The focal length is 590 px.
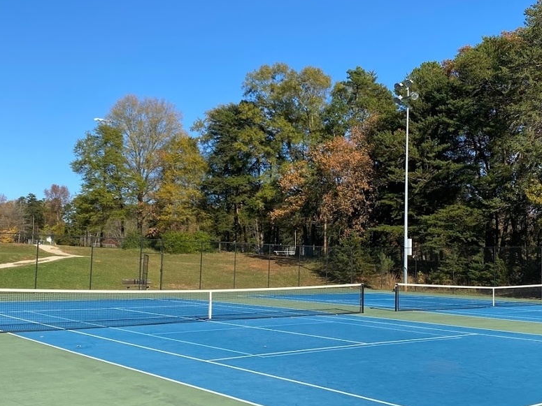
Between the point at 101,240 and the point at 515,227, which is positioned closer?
the point at 515,227

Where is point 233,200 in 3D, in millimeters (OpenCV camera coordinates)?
(-3884, -275, 62045)

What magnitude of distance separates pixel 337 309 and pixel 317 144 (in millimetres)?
34249

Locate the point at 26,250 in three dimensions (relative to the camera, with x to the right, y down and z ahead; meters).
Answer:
(-16.87, 3.32, 42.22)

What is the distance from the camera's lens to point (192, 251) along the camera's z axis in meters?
50.2

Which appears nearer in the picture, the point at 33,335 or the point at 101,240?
the point at 33,335

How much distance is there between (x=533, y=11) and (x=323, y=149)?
61.5 feet

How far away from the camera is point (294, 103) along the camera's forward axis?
5859 centimetres

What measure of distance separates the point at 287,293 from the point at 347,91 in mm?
29806

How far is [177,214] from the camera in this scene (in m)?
57.3

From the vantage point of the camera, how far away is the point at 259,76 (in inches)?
2342

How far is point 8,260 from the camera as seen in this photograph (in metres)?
38.7

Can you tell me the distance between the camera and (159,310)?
20.9m

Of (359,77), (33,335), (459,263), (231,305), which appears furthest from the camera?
(359,77)

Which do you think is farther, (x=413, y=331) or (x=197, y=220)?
(x=197, y=220)

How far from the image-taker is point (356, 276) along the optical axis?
3865 cm

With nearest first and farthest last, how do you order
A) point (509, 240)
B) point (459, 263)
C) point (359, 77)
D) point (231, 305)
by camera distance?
point (231, 305) < point (459, 263) < point (509, 240) < point (359, 77)

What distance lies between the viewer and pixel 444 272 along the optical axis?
36677 mm

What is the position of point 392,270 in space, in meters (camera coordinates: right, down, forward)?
(8.07, 4.49, 38.54)

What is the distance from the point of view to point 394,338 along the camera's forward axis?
522 inches

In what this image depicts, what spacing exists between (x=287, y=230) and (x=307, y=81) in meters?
18.3

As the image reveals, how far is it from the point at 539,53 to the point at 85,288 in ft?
96.2

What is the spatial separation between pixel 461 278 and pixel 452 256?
1.47m
